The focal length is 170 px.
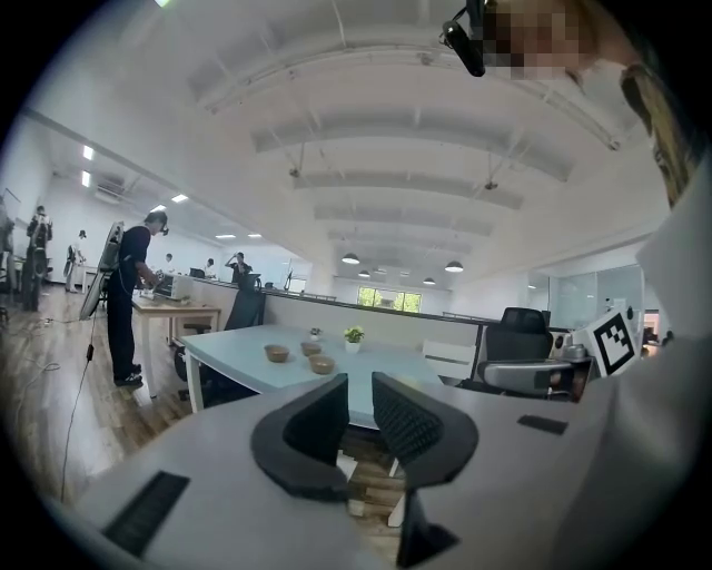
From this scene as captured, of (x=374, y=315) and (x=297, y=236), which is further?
(x=297, y=236)

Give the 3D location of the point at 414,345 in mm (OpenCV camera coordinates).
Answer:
(405, 438, 1164)

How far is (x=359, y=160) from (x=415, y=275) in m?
4.65

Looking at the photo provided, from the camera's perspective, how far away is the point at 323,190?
158.09 inches

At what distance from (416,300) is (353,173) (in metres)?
4.76

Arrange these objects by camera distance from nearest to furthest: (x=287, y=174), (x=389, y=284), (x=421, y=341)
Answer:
1. (x=421, y=341)
2. (x=287, y=174)
3. (x=389, y=284)

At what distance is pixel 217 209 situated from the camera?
2.18 m

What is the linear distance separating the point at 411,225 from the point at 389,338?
170.12 inches

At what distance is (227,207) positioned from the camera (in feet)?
7.66

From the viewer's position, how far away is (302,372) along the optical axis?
0.58 meters

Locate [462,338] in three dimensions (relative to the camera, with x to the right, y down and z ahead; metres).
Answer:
(0.772, 0.395, 1.112)

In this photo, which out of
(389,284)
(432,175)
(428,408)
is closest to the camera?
(428,408)

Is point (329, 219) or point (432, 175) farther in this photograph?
point (329, 219)

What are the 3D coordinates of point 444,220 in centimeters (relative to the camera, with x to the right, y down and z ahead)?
(235.1, -182.1, 416.9)

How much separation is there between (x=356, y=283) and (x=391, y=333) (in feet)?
17.86

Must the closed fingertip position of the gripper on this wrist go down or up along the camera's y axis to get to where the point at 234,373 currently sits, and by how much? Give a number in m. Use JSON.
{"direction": "down", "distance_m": 0.262}

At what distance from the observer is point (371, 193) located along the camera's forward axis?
12.769 ft

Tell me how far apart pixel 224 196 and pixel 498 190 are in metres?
5.42

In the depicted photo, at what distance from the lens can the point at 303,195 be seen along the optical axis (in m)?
4.25

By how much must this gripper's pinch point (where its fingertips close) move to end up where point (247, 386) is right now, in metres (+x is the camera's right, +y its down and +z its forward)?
(-0.399, 0.298, 0.358)

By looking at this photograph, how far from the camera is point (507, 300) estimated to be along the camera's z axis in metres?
3.37

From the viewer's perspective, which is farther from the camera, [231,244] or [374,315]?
[231,244]

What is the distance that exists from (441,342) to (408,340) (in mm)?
245

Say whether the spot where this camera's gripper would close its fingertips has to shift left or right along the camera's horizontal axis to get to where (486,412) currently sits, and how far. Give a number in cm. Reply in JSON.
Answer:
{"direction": "right", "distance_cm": 4.5}

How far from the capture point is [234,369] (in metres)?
0.48

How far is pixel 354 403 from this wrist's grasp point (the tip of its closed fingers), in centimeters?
43.5

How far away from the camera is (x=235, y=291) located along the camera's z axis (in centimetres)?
141.8
